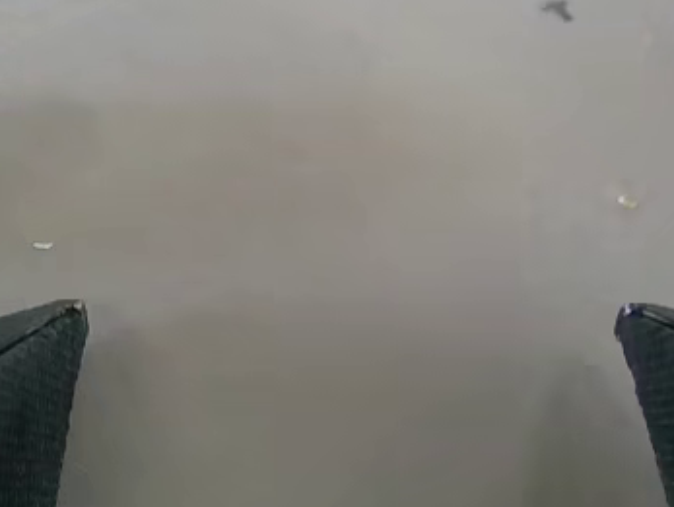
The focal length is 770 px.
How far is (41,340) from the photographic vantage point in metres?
0.086

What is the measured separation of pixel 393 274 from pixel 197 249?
3.0 centimetres

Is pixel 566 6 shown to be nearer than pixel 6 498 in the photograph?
No

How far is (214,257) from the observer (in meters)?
0.116

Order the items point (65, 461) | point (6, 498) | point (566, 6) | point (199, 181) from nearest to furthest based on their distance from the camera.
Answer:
point (6, 498) → point (65, 461) → point (199, 181) → point (566, 6)

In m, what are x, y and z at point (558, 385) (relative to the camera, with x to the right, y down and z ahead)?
(0.030, 0.018, 0.107)

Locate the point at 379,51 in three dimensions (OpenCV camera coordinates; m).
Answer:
(0.008, -0.040, 0.154)

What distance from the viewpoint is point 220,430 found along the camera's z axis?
0.096 metres

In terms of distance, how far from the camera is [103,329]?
0.105m

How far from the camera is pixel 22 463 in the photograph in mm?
77

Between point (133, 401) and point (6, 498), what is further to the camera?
point (133, 401)

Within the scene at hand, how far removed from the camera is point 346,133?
138 mm

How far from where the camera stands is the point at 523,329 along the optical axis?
112 mm

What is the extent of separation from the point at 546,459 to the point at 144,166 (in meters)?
0.077

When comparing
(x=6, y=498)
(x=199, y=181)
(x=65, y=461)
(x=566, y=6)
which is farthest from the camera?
(x=566, y=6)

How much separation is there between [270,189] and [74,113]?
39 millimetres

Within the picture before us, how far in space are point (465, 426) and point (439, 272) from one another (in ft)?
0.084

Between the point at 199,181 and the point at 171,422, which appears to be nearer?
the point at 171,422

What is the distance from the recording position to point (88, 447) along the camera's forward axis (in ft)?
0.301

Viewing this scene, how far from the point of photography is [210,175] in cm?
12.8

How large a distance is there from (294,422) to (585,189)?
6.7 cm

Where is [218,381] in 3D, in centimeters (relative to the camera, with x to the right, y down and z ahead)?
(-1.6, 1.7, 10.1)

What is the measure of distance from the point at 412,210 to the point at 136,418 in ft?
0.181
